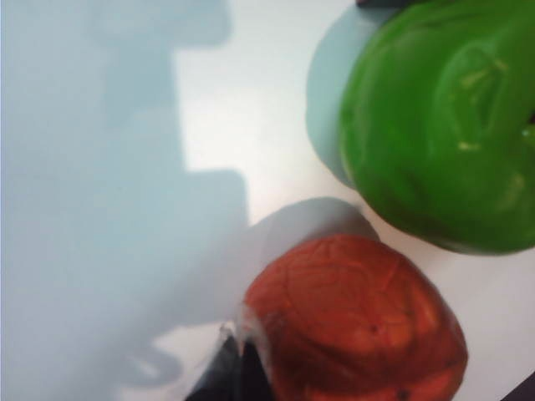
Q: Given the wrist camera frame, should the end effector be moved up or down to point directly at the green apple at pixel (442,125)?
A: up
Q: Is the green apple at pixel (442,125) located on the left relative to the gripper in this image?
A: no
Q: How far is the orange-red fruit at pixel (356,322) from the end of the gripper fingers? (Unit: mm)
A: approx. 35 mm
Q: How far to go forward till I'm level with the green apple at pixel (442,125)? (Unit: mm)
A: approx. 19 mm
